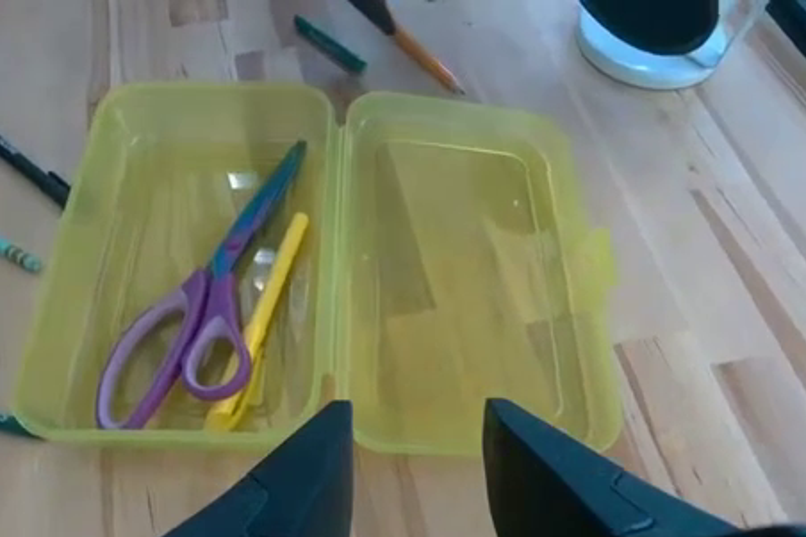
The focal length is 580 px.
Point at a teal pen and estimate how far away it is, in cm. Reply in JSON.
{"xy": [328, 45], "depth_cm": 41.1}
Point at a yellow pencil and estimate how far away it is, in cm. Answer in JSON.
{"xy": [259, 322], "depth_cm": 30.5}
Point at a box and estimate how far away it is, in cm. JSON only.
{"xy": [469, 268], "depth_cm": 33.2}
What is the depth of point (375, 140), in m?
0.369
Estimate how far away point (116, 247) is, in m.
0.333
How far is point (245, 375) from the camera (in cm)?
28.5
